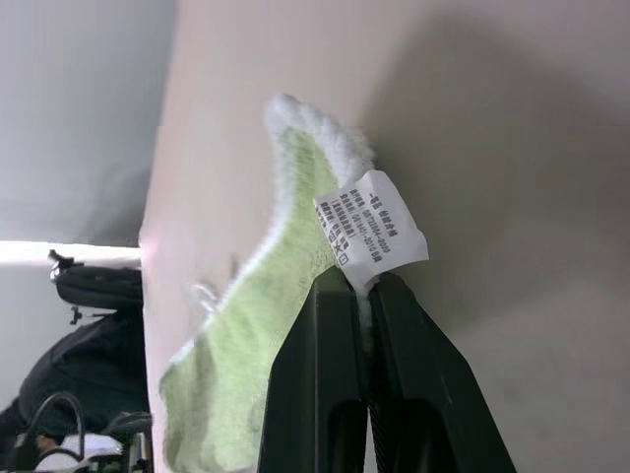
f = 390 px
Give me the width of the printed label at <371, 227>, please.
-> 0.018 meters
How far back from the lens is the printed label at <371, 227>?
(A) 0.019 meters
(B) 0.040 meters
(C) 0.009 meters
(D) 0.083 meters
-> D
